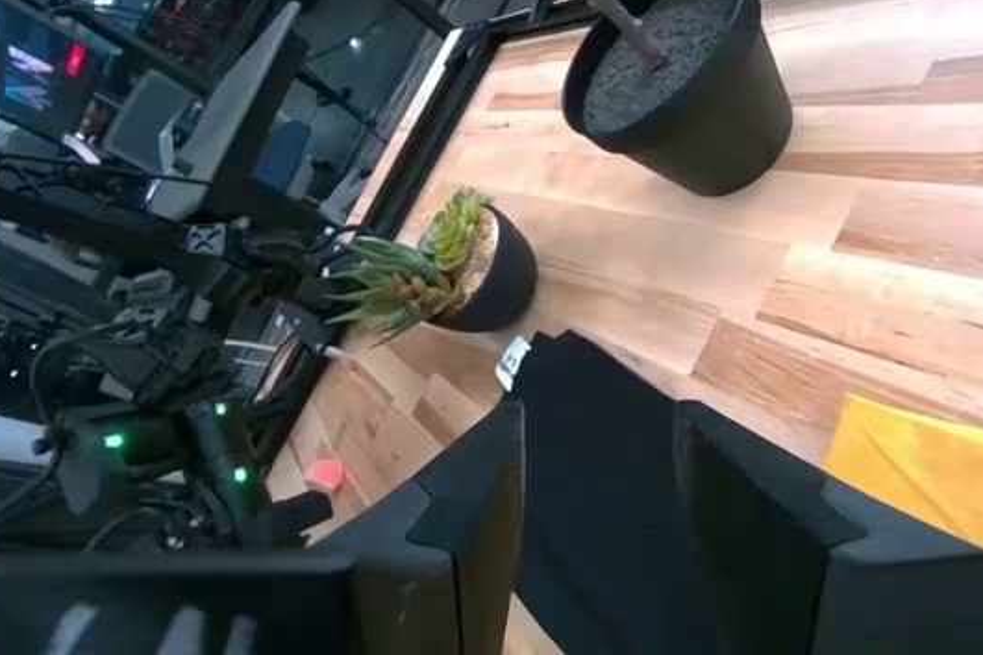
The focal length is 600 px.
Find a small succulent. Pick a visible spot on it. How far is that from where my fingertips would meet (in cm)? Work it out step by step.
Where the fingertips would meet: at (608, 425), depth ~ 10.9 cm
Small succulent: at (447, 245), depth ~ 44.8 cm
Ahead = object depth - fingertip depth = 44.8 - 10.9 = 33.9 cm
Right of the fingertips ~ -8.7 cm
Down from the fingertips ~ -7.6 cm
Distance = sqrt(ahead**2 + right**2 + down**2) = sqrt(33.9**2 + (-8.7)**2 + (-7.6)**2) = 35.8 cm
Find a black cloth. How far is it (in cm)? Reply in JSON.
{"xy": [615, 593], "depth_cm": 30.6}
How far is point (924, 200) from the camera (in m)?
0.29
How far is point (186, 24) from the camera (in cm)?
309.2
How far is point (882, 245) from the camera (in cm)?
29.4
